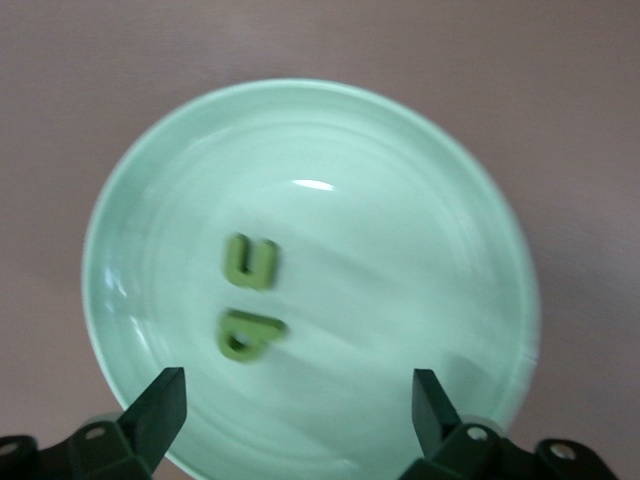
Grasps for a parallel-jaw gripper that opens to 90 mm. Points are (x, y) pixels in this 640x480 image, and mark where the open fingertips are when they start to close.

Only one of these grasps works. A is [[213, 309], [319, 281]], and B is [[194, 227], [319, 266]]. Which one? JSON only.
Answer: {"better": "B", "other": "slips"}

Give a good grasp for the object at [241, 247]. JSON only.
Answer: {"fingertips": [[209, 255], [297, 267]]}

